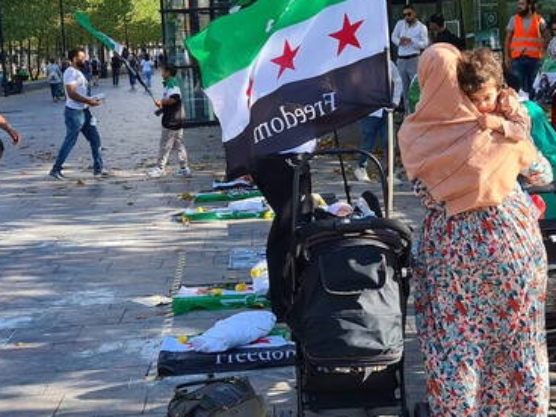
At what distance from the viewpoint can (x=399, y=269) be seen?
481cm

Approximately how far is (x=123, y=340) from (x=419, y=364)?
6.42 ft

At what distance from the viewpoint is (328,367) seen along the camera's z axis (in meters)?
4.67

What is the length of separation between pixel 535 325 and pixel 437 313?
1.32 ft

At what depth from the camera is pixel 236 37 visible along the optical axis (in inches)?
218

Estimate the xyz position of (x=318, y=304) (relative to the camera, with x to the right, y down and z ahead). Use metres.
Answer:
(0.16, 0.39, 4.65)

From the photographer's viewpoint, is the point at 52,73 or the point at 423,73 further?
the point at 52,73

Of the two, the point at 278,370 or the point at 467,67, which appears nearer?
the point at 467,67

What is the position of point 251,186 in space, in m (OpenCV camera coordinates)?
(-0.33, -0.28, 14.62)

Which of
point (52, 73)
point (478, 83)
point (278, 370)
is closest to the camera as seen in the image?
point (478, 83)

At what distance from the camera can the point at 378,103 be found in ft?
17.2

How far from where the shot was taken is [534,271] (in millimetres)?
4621

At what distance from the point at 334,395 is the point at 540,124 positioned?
1.67m

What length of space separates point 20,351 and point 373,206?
290 centimetres

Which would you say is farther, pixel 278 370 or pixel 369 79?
pixel 278 370

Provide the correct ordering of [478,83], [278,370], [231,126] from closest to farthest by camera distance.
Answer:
[478,83] → [231,126] → [278,370]

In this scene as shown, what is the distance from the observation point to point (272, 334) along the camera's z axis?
6.91m

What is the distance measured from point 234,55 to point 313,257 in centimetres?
130

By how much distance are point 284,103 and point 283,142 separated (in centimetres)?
21

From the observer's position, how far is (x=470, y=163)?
14.8ft

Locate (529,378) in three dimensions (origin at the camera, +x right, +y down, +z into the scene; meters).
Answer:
(1.03, 0.69, 4.68)

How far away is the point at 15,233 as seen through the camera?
40.3ft

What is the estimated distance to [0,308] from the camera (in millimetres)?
8581
